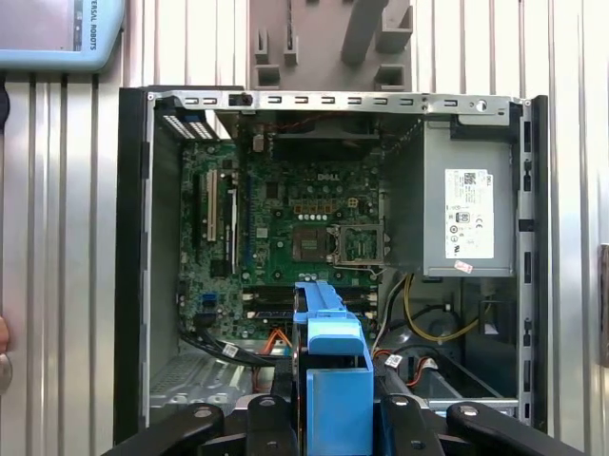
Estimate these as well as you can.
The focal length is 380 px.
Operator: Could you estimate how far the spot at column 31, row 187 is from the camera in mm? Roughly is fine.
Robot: 481 mm.
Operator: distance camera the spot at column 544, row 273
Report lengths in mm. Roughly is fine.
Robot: 313 mm.
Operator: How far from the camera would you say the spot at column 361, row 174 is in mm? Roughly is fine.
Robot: 467 mm.
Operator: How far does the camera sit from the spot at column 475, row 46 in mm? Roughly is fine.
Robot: 494 mm.
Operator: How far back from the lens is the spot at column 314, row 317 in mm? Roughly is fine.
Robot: 142 mm.
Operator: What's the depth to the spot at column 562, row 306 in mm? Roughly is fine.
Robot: 489 mm.
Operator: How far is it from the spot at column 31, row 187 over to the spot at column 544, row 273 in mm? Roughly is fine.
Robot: 583 mm.
